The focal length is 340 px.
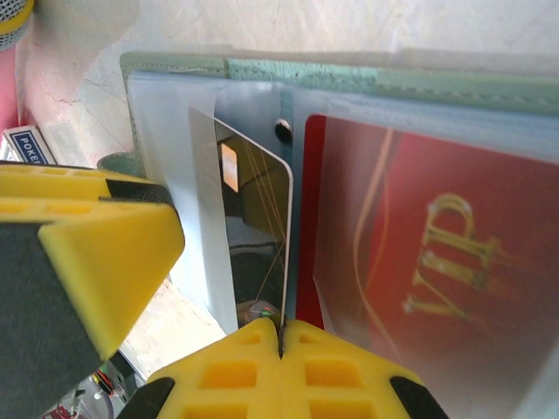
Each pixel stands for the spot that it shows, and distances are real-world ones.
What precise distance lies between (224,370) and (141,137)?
0.10 m

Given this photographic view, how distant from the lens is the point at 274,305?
11.0cm

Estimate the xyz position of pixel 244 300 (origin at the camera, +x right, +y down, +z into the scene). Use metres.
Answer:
(-0.011, 0.033, 0.126)

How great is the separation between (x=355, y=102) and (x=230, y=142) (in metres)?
0.04

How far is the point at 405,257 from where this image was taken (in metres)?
0.07

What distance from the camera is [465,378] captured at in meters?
0.07

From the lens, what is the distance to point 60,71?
0.17 meters

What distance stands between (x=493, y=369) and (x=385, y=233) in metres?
0.03

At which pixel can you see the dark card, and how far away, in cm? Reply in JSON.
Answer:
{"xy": [255, 205], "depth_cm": 10.1}

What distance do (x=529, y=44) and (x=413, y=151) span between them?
23mm

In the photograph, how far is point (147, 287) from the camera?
0.308 ft

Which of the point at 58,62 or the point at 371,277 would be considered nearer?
the point at 371,277

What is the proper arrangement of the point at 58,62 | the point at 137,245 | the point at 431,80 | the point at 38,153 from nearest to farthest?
the point at 431,80, the point at 137,245, the point at 58,62, the point at 38,153

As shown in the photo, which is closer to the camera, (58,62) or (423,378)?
(423,378)

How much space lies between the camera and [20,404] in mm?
77

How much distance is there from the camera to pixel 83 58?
0.15m

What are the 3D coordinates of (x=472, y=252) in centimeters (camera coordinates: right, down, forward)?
(3.7, 0.8, 6.3)

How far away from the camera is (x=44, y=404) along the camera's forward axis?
3.13 inches
